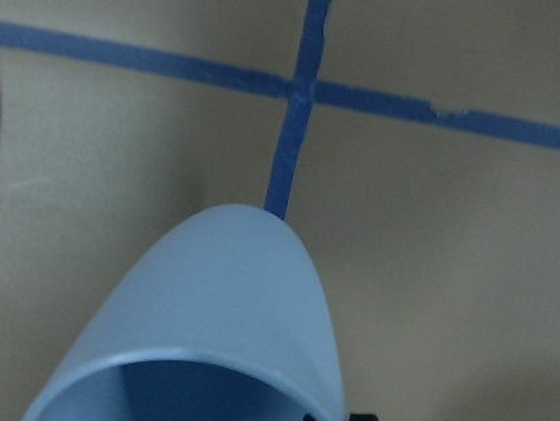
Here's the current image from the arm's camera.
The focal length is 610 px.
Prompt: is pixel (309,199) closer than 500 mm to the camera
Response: yes

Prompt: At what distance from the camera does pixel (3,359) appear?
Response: 273 mm

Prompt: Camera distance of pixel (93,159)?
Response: 244 mm

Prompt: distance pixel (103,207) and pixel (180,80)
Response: 61 mm

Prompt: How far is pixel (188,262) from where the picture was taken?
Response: 188 mm

